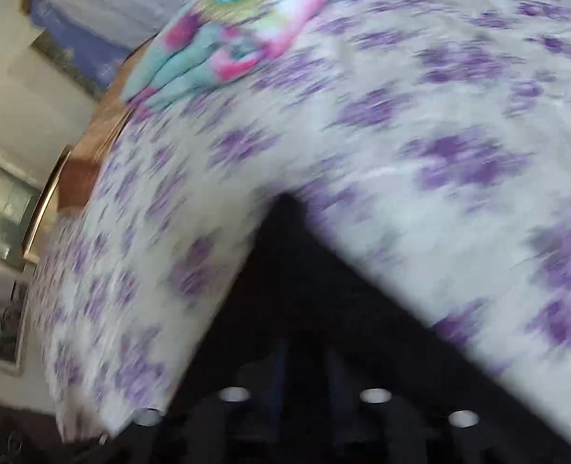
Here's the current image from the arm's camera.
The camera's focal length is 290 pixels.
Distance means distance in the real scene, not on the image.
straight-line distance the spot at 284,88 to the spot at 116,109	53.2 centimeters.
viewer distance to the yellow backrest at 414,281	Not in this picture.
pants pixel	306,286
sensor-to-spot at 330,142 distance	17.3 centimeters.
